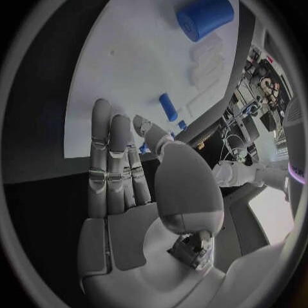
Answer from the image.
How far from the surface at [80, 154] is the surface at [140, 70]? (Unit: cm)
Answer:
17.4cm
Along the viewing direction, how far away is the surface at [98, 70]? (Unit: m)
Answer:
0.060m
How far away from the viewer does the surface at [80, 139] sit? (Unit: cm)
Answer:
11.7cm
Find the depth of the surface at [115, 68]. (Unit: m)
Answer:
0.068m
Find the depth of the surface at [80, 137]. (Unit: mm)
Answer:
112mm
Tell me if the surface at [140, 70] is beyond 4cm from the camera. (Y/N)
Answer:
Y
